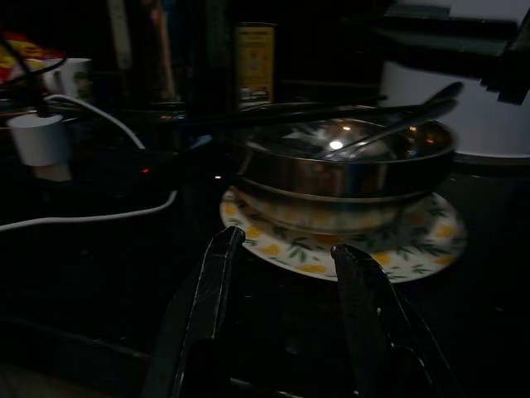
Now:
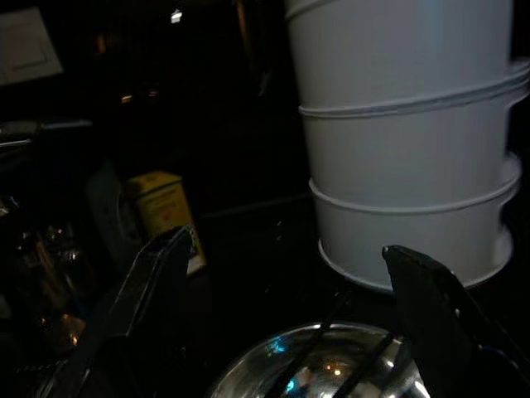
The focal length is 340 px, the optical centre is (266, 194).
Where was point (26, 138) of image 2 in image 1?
out of view
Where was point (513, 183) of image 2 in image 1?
out of view
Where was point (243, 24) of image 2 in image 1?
out of view
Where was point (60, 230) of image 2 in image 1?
out of view
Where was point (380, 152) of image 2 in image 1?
out of view
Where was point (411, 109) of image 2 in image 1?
out of view
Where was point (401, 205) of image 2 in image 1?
hidden
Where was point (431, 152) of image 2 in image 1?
out of view
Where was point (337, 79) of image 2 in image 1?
out of view
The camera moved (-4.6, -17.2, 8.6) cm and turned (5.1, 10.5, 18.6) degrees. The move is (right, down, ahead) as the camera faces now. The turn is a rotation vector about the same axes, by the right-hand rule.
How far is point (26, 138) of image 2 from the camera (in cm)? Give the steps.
Match in image 1: out of view, so can't triangulate
Depth ≈ 28.4 cm
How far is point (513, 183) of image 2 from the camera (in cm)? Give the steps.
Match in image 1: out of view, so can't triangulate
Depth ≈ 33.6 cm
